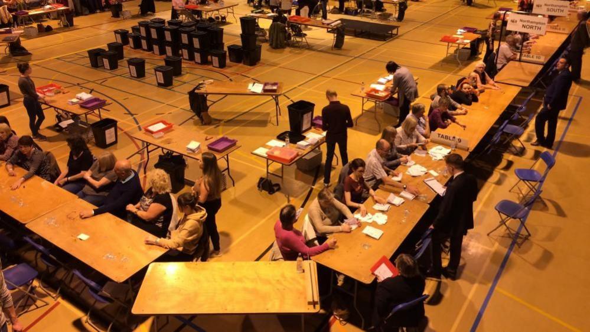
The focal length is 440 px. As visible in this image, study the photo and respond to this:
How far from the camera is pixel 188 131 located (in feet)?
25.9

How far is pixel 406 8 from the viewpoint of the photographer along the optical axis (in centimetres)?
2011

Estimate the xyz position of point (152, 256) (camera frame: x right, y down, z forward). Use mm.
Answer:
(-1536, 974, 4754)

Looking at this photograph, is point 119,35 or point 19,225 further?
point 119,35

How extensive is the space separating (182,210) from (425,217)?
324 cm

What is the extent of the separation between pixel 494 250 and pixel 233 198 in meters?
4.06

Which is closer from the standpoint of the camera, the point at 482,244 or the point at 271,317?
the point at 271,317

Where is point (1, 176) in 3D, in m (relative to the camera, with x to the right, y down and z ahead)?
(-4.17, 0.15, 6.29)

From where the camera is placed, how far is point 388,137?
6.54 meters

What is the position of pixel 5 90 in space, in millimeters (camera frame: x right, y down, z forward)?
(-6990, -1833, 10688)

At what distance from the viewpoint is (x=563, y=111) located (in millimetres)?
10594

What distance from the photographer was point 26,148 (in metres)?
6.30

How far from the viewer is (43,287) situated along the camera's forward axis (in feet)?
18.2

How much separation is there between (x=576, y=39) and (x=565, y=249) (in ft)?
23.9

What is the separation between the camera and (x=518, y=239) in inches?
255

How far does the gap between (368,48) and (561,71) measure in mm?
7642

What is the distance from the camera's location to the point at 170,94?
37.7 feet

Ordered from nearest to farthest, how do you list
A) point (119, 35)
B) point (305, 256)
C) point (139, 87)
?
point (305, 256)
point (139, 87)
point (119, 35)

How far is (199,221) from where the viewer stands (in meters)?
5.01

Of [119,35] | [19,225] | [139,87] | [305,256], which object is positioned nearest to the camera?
[305,256]

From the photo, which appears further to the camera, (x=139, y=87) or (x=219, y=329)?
(x=139, y=87)

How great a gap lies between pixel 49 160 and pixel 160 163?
1.65m

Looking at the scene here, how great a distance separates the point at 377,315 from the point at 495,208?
10.3 feet
